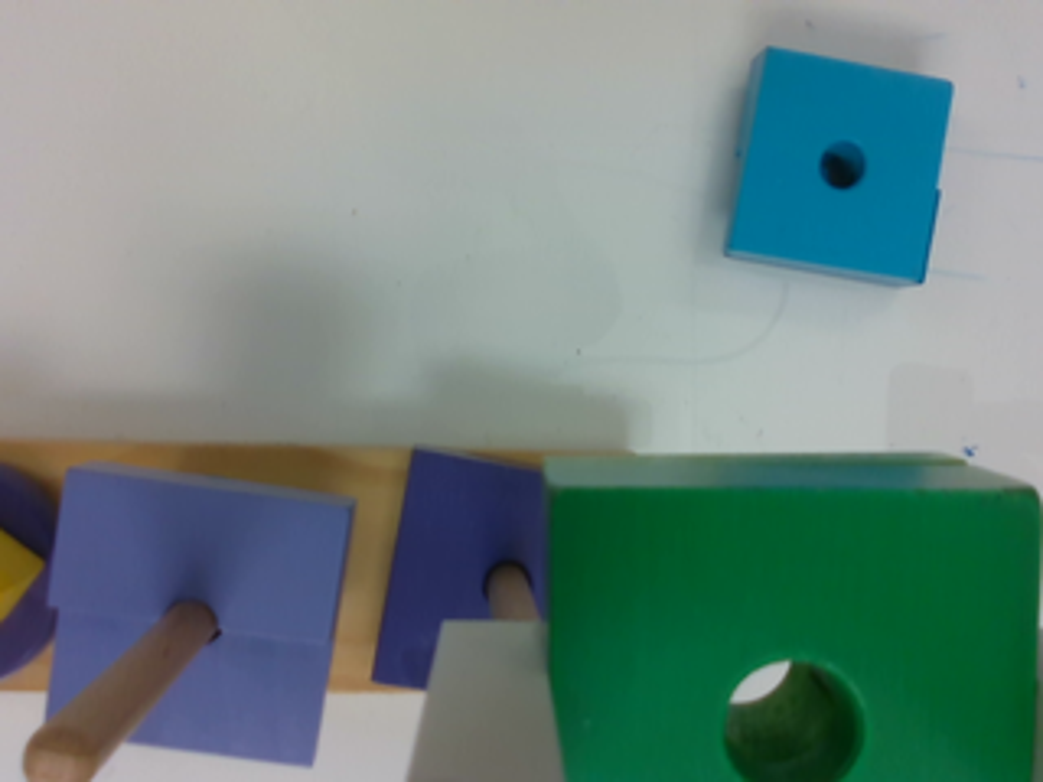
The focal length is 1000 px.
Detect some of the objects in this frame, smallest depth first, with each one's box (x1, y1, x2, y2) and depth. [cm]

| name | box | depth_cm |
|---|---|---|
| purple block | [49, 466, 355, 766] | 27.4 |
| yellow block | [0, 531, 42, 622] | 30.8 |
| purple block | [0, 466, 55, 678] | 32.3 |
| purple block | [372, 450, 548, 688] | 33.4 |
| blue block | [727, 49, 952, 287] | 36.4 |

